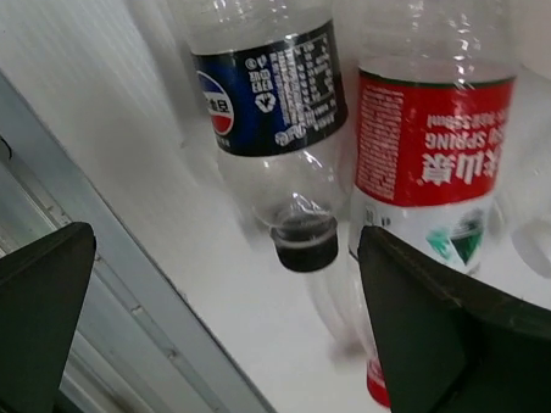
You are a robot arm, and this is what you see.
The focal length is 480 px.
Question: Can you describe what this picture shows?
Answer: Clear plastic bottles, including one with a dark blue label and one with a red label, lie on a pale surface between two dark gripper fingers.

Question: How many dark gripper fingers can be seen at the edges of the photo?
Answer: There are two gripper fingers.

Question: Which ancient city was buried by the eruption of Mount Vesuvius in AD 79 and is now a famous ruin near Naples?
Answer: The city was Pompeii.

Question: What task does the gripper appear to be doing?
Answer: Picking up plastic bottles

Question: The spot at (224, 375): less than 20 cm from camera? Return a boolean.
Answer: False

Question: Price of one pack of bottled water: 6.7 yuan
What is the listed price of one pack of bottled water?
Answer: 6.7 yuan

